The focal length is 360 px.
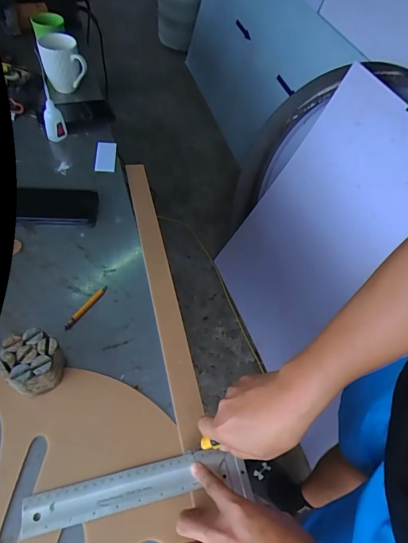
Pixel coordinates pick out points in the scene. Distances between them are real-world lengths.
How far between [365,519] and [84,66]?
3.264ft

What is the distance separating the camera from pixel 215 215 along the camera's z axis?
1.830 metres

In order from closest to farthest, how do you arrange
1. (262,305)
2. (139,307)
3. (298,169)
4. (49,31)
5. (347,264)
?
(139,307) → (49,31) → (347,264) → (298,169) → (262,305)

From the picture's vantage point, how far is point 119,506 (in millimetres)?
404

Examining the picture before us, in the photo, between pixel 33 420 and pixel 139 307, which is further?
pixel 139 307

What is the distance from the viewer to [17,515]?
1.288 ft

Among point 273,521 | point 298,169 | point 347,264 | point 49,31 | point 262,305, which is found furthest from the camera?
point 262,305

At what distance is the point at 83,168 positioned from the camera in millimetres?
736

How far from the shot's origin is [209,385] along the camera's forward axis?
124.2 cm

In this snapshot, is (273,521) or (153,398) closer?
(273,521)

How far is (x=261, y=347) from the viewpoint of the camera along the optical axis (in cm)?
132.3

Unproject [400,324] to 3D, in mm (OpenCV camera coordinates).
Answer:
(180, 49, 326)

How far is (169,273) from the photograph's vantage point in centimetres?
59.7

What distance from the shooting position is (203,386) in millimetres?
1233

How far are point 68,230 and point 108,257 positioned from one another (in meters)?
0.092

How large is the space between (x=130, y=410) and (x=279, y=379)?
21.6 centimetres

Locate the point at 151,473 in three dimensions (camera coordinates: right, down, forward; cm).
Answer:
(-6.4, 24.4, 42.7)

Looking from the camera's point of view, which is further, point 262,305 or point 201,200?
point 201,200

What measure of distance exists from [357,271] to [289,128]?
0.609m

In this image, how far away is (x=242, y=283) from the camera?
4.493 feet

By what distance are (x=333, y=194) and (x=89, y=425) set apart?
0.915 meters

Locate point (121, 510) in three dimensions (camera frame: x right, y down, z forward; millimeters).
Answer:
(-93, 272, 402)

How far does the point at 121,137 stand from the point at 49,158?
1.254 meters
